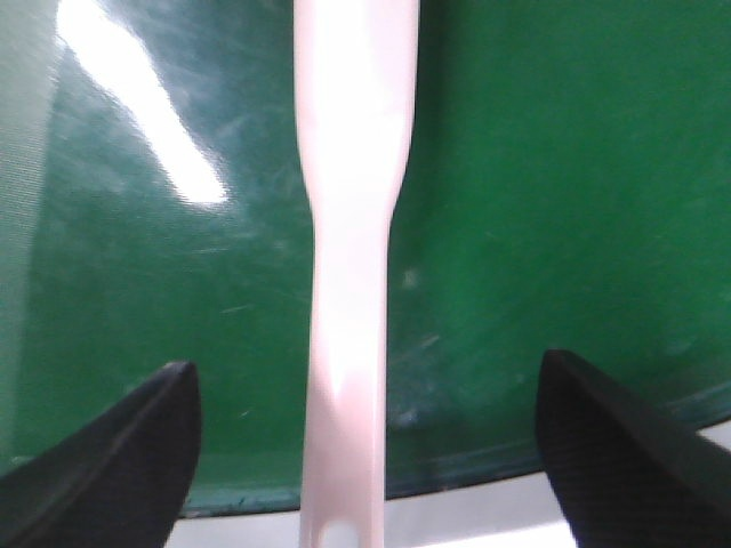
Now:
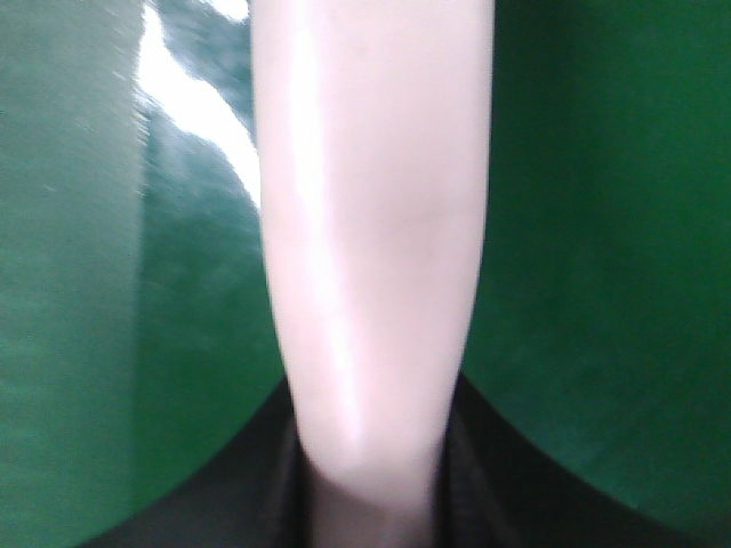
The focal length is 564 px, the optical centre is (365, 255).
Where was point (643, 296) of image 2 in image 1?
[533, 180]
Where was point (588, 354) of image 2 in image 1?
[481, 231]
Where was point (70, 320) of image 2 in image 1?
out of view
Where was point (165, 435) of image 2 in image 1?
[54, 286]
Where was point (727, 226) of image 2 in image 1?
[609, 123]
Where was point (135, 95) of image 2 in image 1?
out of view
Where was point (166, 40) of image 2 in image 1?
out of view
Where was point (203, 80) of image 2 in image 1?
out of view
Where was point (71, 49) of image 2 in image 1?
out of view
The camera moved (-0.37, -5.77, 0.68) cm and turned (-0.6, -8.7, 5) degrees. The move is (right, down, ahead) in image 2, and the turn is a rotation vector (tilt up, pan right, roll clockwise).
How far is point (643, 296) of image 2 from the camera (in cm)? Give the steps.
Same point in image 1: (533, 180)
Lens distortion: small
Without the rotation = (533, 180) rotated by (0.6, 8.7, -5) degrees = (624, 150)
Disparity in y = 150 − 296 = -146 px
Pixels from centre = 150 − 255 = -105 px
Depth = (focal length × move down − pixels from centre × move ahead) / disparity = (564 × (-5.77) − (-105) × 0.68) / (-146) = (-3254.28 − (-71.4)) / (-146) = -3182.88 / (-146) = 21.8 cm
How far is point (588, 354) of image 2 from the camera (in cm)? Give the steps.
Same point in image 1: (481, 231)
Lens distortion: small
Without the rotation = (481, 231) rotated by (0.6, 8.7, -5) degrees = (571, 210)
Disparity in y = 210 − 354 = -144 px
Pixels from centre = 210 − 255 = -45 px
Depth = (focal length × move down − pixels from centre × move ahead) / disparity = (564 × (-5.77) − (-45) × 0.68) / (-144) = (-3254.28 − (-30.6)) / (-144) = -3223.68 / (-144) = 22.4 cm
